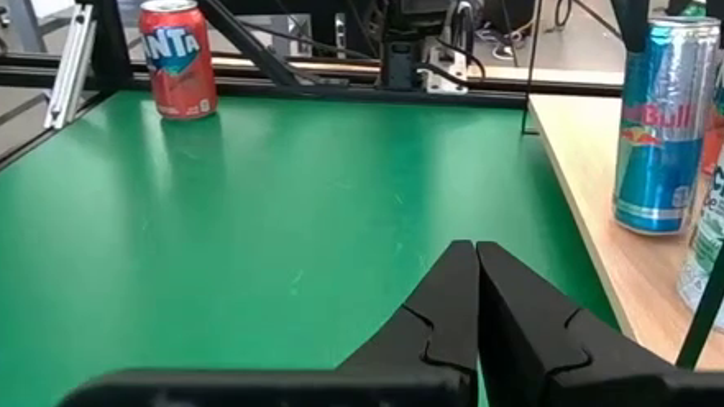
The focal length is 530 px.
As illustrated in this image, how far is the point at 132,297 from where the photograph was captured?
377 mm

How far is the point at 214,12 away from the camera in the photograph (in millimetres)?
631

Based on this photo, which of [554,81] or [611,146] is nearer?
[611,146]

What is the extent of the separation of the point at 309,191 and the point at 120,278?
16.5 centimetres

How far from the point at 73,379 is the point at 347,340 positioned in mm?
153

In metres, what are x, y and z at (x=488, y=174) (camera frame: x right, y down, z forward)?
(0.123, -0.028, 0.504)

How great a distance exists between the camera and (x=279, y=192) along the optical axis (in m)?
0.485

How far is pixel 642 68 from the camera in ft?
0.986

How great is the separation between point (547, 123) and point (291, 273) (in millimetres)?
282

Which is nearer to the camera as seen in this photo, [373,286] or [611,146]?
[373,286]

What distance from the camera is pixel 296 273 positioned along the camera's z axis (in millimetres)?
392

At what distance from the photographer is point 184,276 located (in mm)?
392

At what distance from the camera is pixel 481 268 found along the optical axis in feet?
0.294

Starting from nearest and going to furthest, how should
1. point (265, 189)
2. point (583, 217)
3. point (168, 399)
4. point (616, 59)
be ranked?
point (168, 399) < point (583, 217) < point (265, 189) < point (616, 59)

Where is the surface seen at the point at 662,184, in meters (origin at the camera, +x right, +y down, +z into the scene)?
(0.193, -0.012, 0.321)

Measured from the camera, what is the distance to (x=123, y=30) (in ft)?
2.215

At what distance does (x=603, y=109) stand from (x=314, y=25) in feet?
2.304

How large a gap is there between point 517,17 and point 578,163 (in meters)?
3.307

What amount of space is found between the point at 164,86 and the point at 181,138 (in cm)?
6.2

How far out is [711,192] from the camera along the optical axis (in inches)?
10.03

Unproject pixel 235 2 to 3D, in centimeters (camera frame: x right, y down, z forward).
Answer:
(-23.4, -37.7, 100.5)

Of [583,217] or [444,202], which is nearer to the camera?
[583,217]

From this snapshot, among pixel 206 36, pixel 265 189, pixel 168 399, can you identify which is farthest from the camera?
pixel 206 36
